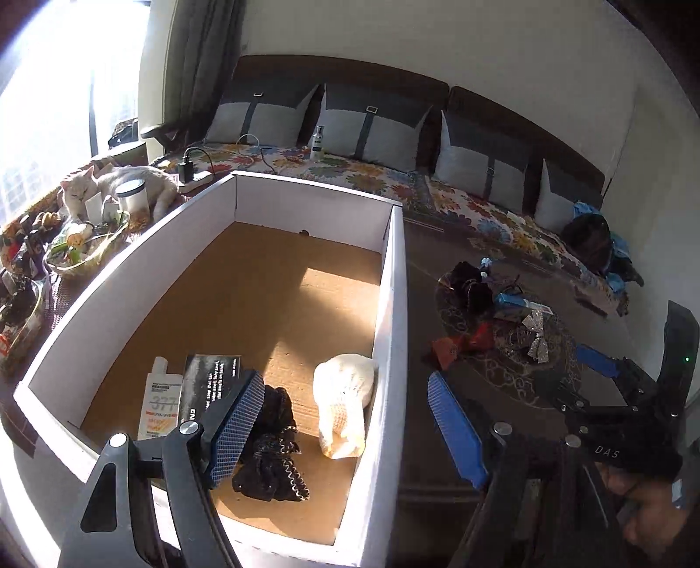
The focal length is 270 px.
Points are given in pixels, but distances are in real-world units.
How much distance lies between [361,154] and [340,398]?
1.249 metres

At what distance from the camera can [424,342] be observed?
35.1 centimetres

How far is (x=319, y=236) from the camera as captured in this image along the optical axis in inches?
18.88

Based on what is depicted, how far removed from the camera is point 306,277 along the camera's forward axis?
398 millimetres

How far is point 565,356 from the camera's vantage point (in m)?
0.380

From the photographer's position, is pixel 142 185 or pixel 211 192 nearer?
pixel 211 192

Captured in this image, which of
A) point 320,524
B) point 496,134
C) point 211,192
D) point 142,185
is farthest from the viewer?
point 496,134

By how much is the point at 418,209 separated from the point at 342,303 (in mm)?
655

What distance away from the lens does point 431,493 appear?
208 mm

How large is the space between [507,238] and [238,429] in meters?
1.128

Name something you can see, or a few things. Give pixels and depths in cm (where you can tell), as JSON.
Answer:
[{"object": "white tube", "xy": [159, 406], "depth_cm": 20.1}, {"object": "black lace cloth", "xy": [269, 455]}, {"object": "black odor-bar box", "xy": [206, 385], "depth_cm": 20.9}, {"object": "large white box", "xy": [390, 306], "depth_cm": 24.6}, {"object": "white cat", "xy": [114, 184]}]

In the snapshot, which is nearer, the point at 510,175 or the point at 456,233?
the point at 456,233

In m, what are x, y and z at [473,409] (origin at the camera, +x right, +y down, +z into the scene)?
(0.045, 0.037, 0.080)

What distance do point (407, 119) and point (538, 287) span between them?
1.056 m

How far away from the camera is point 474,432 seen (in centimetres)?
7.0

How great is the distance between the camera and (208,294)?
1.108 ft

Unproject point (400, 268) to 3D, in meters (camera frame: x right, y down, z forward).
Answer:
(0.062, -0.037, 0.285)

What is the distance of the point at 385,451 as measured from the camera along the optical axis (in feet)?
0.478
